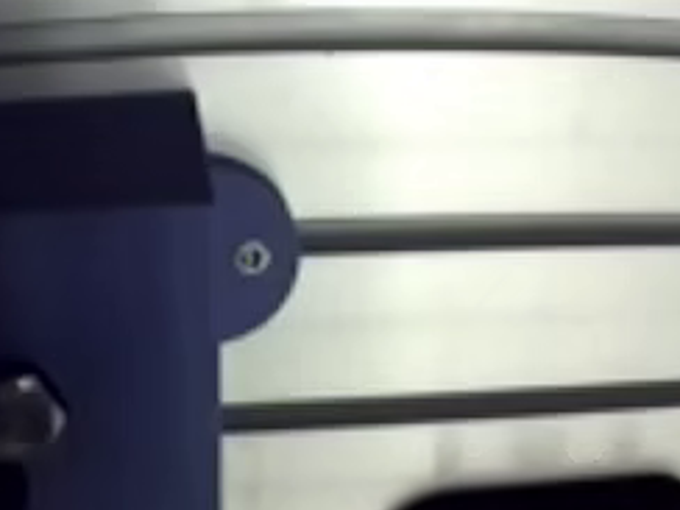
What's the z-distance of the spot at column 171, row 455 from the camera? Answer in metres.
Approx. 0.190 metres.
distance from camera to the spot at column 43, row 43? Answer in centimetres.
Approx. 22.8 centimetres.
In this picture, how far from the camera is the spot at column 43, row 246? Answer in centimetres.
Approx. 17.0 centimetres.
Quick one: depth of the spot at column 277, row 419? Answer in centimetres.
Approx. 27.8 centimetres.
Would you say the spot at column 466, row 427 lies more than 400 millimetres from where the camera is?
No.
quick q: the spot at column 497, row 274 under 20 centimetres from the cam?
No.
